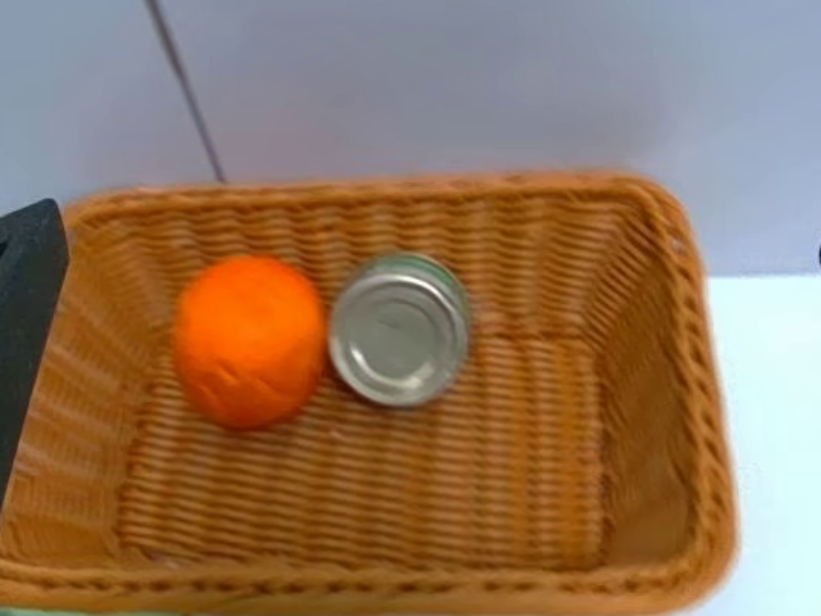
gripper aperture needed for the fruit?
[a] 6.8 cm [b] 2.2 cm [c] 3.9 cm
a

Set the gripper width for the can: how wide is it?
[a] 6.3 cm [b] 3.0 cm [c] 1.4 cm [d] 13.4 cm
a

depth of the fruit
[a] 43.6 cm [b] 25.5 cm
a

